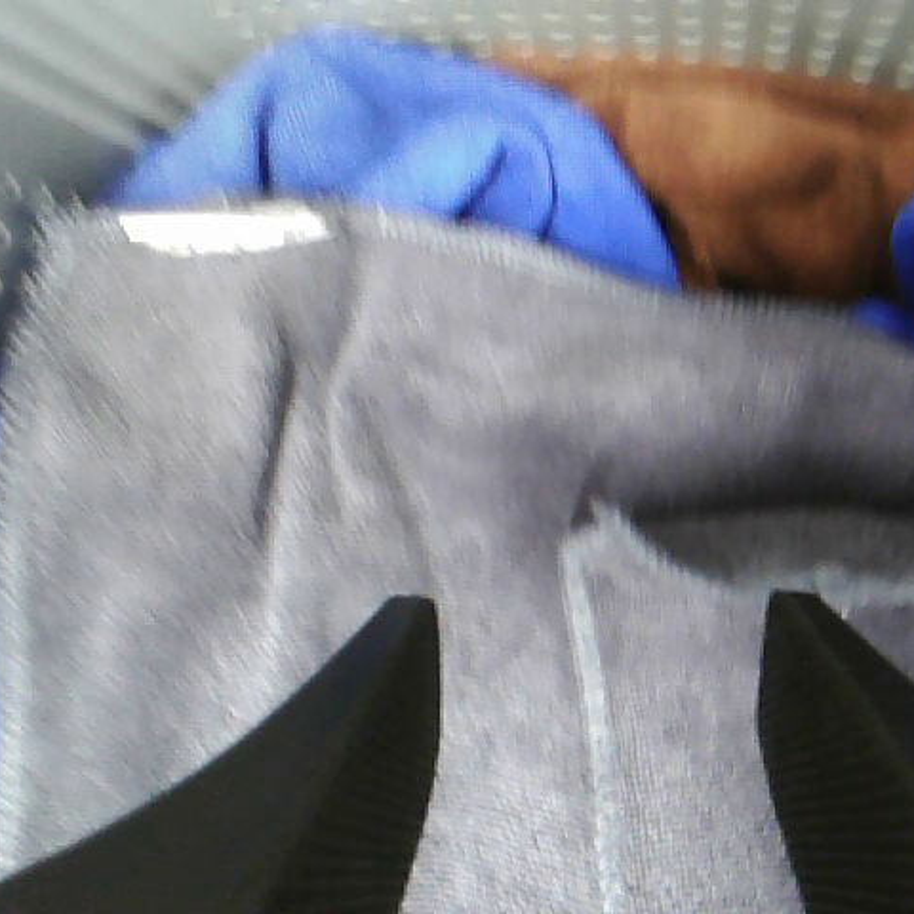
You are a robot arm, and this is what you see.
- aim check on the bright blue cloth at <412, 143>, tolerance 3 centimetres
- Nope
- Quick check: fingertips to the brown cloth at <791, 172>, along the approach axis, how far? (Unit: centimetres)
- 12.5 centimetres
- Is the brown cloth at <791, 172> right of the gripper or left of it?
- Right
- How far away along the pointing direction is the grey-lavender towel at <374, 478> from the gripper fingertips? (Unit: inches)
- 2.9 inches
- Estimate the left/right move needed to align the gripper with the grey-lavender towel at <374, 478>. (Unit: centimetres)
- Left by 4.4 centimetres
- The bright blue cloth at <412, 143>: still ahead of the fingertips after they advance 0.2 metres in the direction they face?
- Nope
